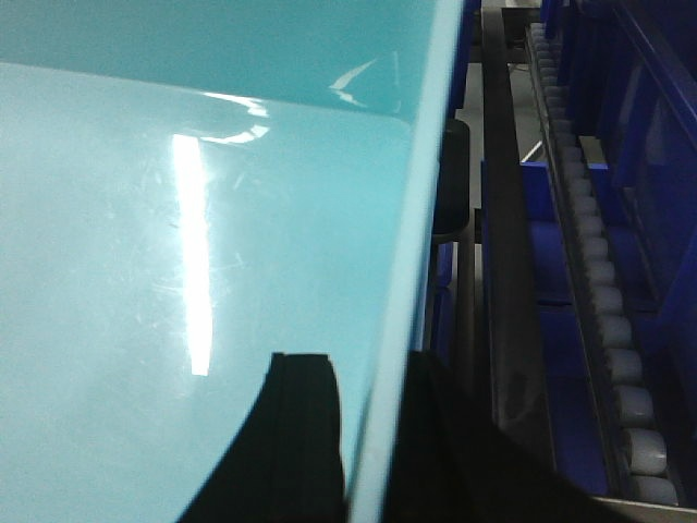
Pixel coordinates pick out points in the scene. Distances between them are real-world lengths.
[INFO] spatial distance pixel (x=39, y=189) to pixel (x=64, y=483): 11 cm
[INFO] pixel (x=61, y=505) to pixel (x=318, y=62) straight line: 19 cm
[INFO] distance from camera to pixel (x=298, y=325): 21 cm
